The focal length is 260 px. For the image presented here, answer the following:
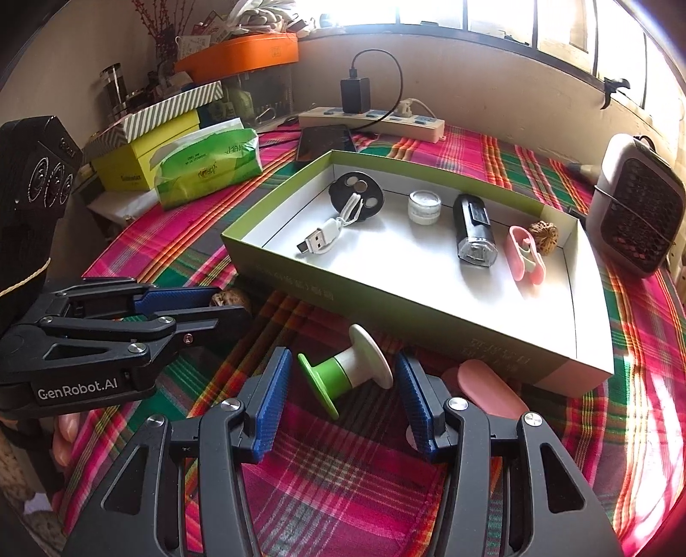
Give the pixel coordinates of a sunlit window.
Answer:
[514, 16]

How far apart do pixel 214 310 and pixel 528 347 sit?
0.15 meters

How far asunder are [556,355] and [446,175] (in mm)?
168

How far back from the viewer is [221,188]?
27.1 cm

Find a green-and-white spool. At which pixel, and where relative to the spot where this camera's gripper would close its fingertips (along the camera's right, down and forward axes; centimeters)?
[345,370], offset (0.1, -0.2, -2.3)

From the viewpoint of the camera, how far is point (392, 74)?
0.41 m

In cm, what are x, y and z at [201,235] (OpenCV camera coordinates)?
(-13.1, -4.9, 22.0)

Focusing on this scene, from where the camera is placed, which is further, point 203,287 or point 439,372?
point 203,287

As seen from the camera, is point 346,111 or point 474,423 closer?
point 474,423

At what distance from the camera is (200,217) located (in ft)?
0.79

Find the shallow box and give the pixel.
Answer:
(428, 300)

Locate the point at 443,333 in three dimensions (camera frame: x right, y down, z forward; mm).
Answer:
(48, 22, 116)

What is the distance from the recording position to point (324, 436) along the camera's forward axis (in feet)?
0.36

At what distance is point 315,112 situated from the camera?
0.41 meters

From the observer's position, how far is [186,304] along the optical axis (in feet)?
0.46

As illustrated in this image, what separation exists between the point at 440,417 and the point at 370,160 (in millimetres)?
217

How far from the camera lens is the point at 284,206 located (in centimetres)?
20.0

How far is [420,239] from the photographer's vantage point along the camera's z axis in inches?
7.51

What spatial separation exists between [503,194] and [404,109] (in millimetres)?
279

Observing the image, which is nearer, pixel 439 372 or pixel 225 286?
pixel 439 372
